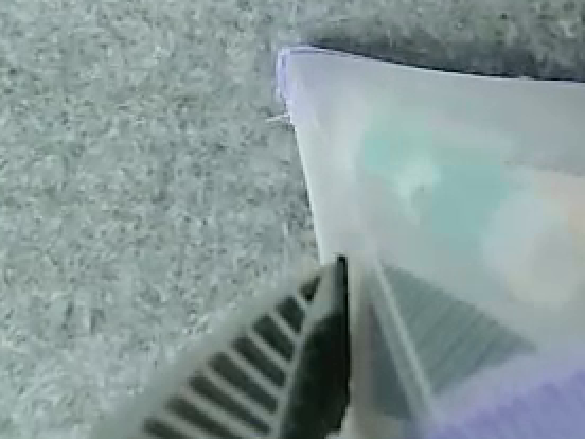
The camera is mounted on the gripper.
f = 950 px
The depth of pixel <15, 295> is 29.5 centimeters.
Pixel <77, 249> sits 29.3 centimeters from the camera.
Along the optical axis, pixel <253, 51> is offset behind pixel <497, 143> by 4.5 centimeters.
